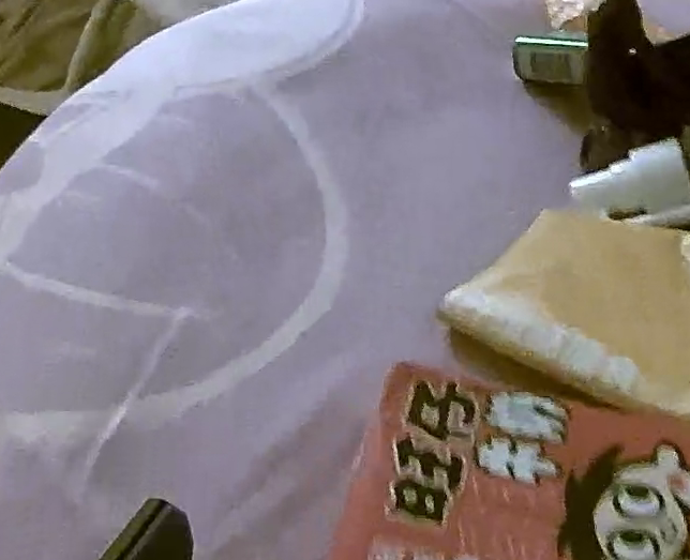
The estimated depth of the red box at (555, 531) from the camera is 9.9cm.
The point at (452, 330) lies at roughly 16.4cm from the camera.
In this image, the depth of the point at (401, 313) is roughly 16.6cm.
The point at (289, 30) appears at a camera distance of 25.0cm.
Along the optical axis, the point at (156, 252) lies beyond the point at (231, 436) by 3.2cm.
From where the picture was taken, the point at (621, 103) is about 19.1cm away.
The 3D distance between the red box at (555, 531) and the point at (231, 436) comes to 7.2cm.
The straight-line distance between the point at (289, 30) and the point at (401, 313) is 14.1cm.
